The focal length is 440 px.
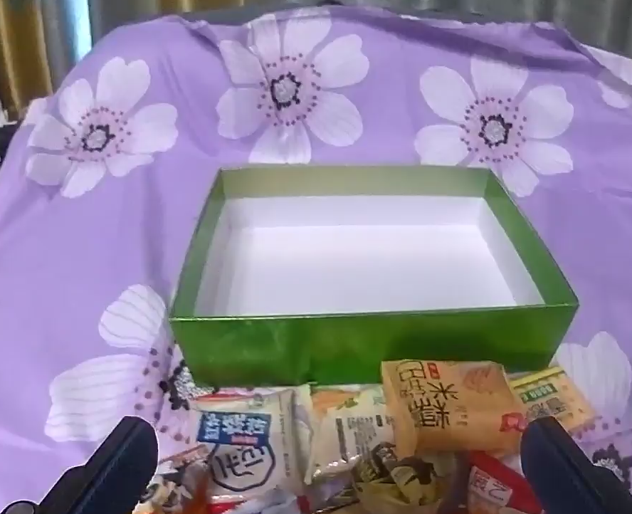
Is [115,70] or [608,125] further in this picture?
[115,70]

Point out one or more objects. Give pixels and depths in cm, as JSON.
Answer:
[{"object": "box", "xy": [374, 333], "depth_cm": 25.8}, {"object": "purple cloth", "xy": [615, 262], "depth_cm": 38.9}]

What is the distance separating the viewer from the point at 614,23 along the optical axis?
0.824 meters

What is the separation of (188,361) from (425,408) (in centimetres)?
15.3

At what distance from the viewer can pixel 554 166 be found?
1.744ft

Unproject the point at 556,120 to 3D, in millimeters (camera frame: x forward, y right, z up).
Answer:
(531, 335, 199)

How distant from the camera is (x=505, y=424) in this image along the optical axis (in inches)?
7.94

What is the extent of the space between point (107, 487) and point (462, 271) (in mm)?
360

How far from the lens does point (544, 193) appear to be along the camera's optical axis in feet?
1.594

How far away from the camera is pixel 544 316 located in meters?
0.255

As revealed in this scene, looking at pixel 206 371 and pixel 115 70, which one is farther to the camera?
pixel 115 70

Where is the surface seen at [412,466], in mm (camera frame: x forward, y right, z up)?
(191, 46, -101)

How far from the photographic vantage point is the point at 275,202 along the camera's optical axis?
0.424 meters

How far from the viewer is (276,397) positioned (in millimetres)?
273

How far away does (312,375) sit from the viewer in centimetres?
28.2

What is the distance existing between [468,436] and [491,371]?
5.8cm

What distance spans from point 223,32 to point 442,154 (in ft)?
1.095

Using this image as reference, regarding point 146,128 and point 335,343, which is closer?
point 335,343
